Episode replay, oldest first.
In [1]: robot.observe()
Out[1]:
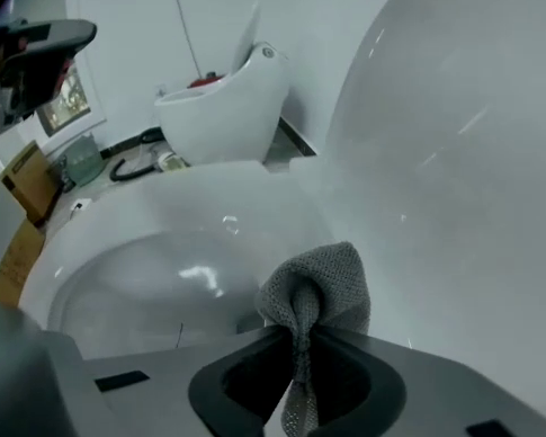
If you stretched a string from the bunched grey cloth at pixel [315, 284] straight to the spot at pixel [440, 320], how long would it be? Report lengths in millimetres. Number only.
129
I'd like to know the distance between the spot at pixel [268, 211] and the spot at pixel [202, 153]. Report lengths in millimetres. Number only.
875
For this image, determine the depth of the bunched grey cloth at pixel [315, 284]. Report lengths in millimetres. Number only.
95
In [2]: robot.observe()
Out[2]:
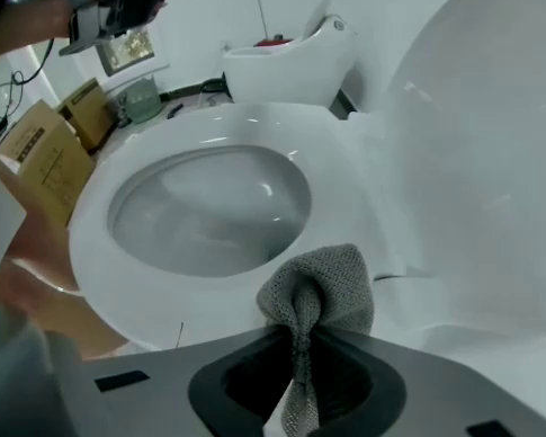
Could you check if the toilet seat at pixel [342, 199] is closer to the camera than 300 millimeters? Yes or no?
Yes.
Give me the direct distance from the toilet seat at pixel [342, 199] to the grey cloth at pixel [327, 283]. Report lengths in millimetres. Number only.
133
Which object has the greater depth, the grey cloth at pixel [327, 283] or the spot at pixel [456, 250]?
spot at pixel [456, 250]
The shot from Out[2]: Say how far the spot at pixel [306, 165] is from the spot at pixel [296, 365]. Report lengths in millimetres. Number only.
230
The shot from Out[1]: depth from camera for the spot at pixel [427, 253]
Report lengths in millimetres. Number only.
112
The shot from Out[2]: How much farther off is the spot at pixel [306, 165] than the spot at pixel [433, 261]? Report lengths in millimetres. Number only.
104
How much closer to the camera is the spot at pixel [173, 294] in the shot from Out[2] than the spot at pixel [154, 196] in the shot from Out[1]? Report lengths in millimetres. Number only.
48
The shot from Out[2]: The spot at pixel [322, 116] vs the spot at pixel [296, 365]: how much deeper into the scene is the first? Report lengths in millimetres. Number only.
165
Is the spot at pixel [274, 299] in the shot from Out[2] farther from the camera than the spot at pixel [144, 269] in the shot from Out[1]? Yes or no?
No.
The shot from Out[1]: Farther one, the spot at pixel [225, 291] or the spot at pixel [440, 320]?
spot at pixel [225, 291]
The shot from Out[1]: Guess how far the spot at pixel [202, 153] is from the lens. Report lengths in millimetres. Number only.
900
